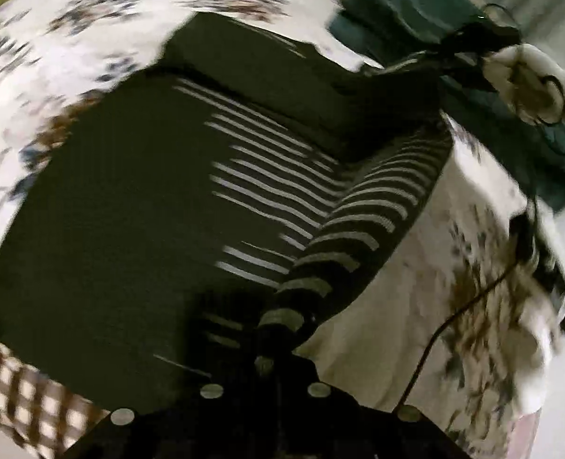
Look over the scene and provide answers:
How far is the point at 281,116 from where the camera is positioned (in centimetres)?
35.1

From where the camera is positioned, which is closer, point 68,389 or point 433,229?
point 68,389

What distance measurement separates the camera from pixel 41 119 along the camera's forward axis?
9.32 inches

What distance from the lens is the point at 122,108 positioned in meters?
0.278

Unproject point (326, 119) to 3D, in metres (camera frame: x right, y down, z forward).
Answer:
(0.059, -0.145, 0.359)

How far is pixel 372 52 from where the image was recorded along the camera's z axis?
51.4cm

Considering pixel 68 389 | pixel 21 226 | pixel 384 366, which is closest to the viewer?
pixel 68 389

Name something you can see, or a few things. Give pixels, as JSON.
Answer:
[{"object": "dark green cloth", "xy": [409, 10]}, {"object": "floral bedsheet", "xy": [0, 94]}, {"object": "black cable", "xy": [433, 338]}]

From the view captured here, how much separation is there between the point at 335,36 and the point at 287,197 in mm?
456

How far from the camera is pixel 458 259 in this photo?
386 mm

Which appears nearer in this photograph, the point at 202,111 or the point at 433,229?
the point at 202,111

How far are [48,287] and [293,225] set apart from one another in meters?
0.243

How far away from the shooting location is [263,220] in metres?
0.284

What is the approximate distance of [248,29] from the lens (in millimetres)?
387

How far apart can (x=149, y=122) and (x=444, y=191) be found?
1.474ft

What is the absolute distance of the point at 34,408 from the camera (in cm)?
13.3

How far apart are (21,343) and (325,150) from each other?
39.2cm

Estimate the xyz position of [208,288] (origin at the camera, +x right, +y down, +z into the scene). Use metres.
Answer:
(-0.063, 0.050, 0.238)
